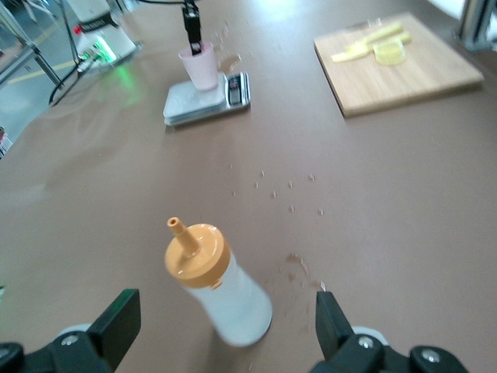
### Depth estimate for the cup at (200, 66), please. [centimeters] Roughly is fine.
64 centimeters

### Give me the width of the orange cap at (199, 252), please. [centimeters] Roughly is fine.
5 centimeters

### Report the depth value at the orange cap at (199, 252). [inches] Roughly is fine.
10 inches

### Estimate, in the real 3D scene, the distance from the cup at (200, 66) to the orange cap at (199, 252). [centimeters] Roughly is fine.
51 centimeters

